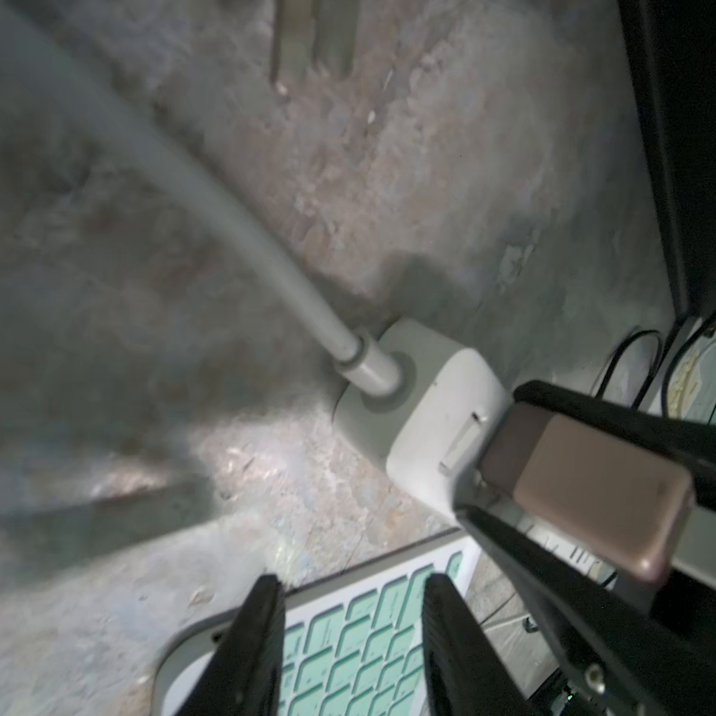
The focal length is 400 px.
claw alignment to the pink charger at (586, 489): Right 0.06 m, up 0.02 m
